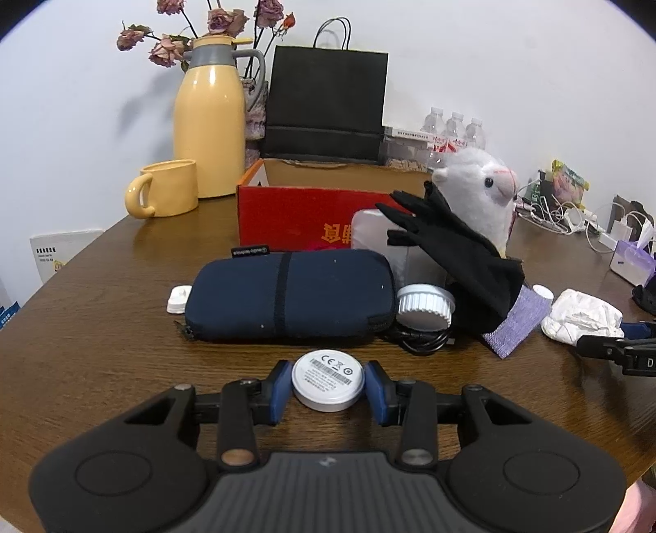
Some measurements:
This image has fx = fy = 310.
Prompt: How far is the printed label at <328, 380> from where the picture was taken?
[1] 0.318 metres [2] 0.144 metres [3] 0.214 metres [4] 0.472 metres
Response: [2] 0.144 metres

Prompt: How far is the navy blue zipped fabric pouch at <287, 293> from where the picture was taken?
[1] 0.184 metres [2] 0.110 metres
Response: [1] 0.184 metres

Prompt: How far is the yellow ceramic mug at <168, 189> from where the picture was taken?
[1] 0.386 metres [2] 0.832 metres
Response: [1] 0.386 metres

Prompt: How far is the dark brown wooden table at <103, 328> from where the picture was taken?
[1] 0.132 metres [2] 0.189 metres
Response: [2] 0.189 metres

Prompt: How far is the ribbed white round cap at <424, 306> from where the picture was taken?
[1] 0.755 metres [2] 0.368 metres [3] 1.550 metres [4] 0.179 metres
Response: [4] 0.179 metres

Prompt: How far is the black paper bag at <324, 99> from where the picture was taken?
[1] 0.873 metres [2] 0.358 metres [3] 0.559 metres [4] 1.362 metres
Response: [3] 0.559 metres

